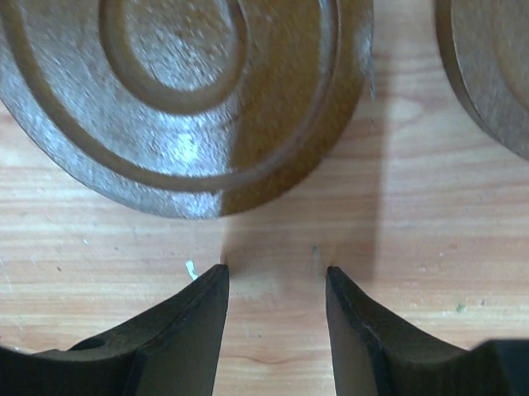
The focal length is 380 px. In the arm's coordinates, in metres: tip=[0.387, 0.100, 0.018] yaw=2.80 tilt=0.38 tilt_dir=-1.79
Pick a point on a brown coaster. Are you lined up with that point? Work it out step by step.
Brown coaster: at (190, 106)
Going straight down, the gripper lands at: (276, 272)
Gap right in the image ≈ -0.023 m
Gap up in the image ≈ 0.066 m
Image right, in the arm's axes = (cos(yaw), sin(yaw)) = (cos(2.80), sin(2.80)) = (-0.942, 0.335)
Image up, in the arm's axes = (-sin(yaw), cos(yaw)) = (-0.335, -0.942)
Move = gap right · image right + gap up · image up = -0.023 · (-0.942, 0.335) + 0.066 · (-0.335, -0.942) = (0.000, -0.070) m
Target = tip + move = (0.387, 0.100) + (0.000, -0.070) = (0.387, 0.030) m
Distance to move = √(0.000² + (-0.070)²) = 0.070 m
Lined up (within 0.02 m)? 0.070 ≥ 0.02, so no
